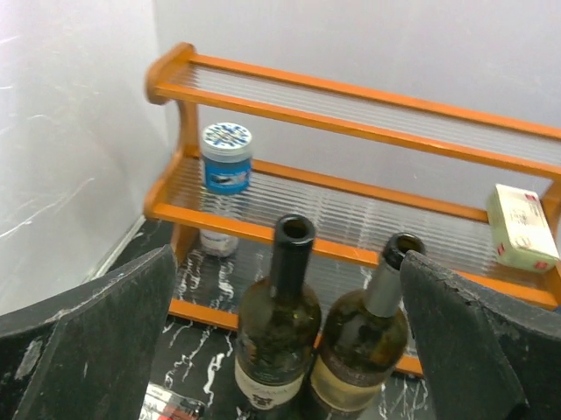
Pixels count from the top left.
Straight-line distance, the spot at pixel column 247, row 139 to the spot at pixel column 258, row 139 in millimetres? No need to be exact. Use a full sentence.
The real-world distance between the spot at pixel column 247, row 139 and the spot at pixel column 258, row 139 is approximately 245 millimetres.
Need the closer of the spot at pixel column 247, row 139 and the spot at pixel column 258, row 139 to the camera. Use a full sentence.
Between the spot at pixel column 258, row 139 and the spot at pixel column 247, row 139, the nearer to the camera turns out to be the spot at pixel column 247, row 139.
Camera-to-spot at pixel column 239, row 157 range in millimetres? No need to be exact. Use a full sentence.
In this image, the depth of the spot at pixel column 239, row 157 is roughly 453 millimetres.
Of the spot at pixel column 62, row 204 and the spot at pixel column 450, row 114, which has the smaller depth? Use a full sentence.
Of the spot at pixel column 450, row 114 and the spot at pixel column 62, row 204, the one nearer the lens is the spot at pixel column 450, row 114.
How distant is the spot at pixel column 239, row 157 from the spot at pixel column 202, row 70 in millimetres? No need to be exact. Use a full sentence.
The Euclidean distance from the spot at pixel column 202, row 70 to the spot at pixel column 239, row 157 measures 105 millimetres.
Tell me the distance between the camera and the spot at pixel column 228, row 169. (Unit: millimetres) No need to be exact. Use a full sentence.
From the lens, the spot at pixel column 228, row 169 is about 458 millimetres away.
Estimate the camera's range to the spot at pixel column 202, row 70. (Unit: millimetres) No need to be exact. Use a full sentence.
The picture puts the spot at pixel column 202, row 70 at a depth of 433 millimetres.
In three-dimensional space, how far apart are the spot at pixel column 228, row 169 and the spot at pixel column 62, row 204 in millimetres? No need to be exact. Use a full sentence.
From the spot at pixel column 228, row 169 to the spot at pixel column 62, row 204 it is 228 millimetres.
